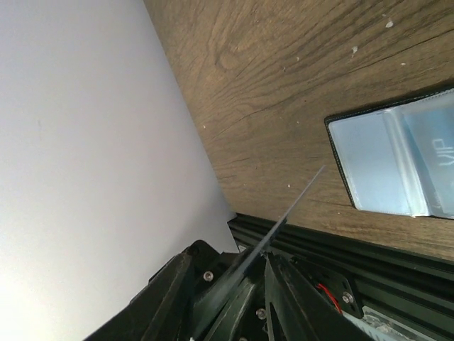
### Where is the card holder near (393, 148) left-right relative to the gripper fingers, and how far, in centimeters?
13.5 cm right

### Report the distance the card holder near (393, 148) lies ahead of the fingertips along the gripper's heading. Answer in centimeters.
Approximately 14.3 cm

